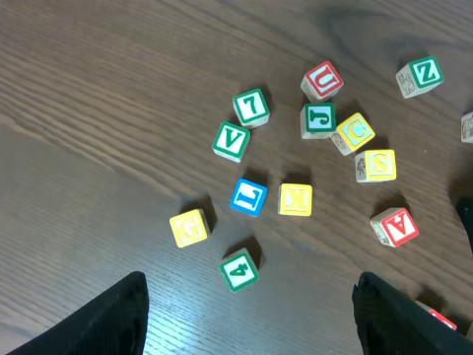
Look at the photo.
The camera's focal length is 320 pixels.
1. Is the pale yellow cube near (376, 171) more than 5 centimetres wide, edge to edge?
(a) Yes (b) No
b
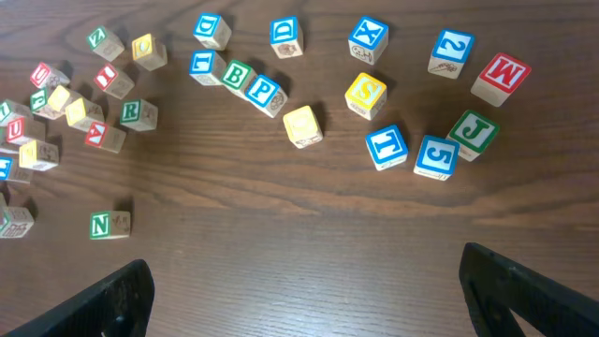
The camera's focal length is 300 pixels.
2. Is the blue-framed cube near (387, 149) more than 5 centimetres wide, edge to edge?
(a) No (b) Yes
a
